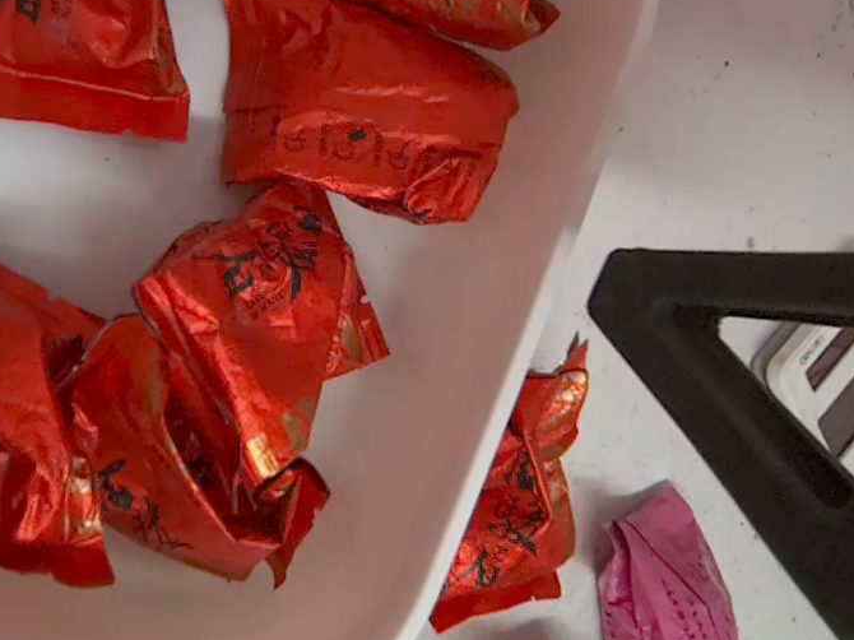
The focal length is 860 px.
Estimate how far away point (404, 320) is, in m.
0.265
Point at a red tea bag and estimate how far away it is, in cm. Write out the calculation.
Location: (365, 110)
Edges: (228, 78), (502, 137)
Size in pixels = sqrt((502 - 228)^2 + (137 - 78)^2) = 280 px
Real size: about 7.8 cm
Distance from the camera = focal length * real size / size in pixels = 860 * 7.8 / 280 = 24.0 cm
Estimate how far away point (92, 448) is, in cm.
20.7
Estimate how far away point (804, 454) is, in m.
0.163
